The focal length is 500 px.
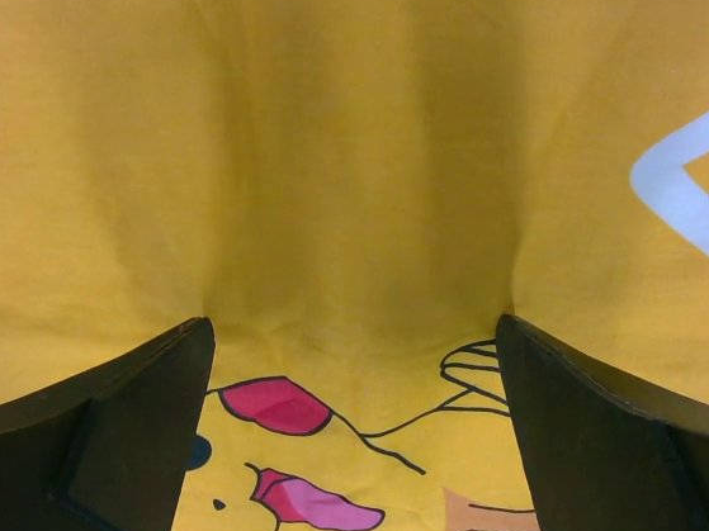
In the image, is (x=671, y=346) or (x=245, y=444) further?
(x=245, y=444)

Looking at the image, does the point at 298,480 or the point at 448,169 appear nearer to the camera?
the point at 448,169

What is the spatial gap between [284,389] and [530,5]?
0.127m

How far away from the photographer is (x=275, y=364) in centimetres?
15.7

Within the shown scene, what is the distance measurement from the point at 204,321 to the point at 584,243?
0.104 m

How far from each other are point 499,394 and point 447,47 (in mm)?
106

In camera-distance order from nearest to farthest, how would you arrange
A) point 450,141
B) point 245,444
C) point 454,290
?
point 450,141 → point 454,290 → point 245,444

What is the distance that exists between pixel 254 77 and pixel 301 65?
0.011 metres

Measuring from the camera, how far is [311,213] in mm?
125

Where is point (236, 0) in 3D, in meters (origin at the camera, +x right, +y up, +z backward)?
(-0.024, 0.054, -0.099)

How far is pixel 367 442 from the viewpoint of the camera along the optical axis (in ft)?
0.569

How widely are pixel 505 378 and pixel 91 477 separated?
0.346ft

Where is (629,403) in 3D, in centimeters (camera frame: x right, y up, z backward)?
(4.5, -2.3, -8.1)

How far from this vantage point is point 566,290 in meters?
0.132

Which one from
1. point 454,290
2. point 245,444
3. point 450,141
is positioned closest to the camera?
point 450,141

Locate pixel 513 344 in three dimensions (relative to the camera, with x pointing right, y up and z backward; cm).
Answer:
(4.3, -2.1, -13.3)

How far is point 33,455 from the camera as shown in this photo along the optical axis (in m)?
0.067

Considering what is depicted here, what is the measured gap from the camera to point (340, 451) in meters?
0.177

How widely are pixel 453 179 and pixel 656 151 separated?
0.045 m

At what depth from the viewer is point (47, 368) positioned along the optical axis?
0.165 m

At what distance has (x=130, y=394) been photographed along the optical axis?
0.095 metres

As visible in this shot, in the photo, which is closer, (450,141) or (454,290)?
(450,141)

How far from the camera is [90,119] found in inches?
4.53
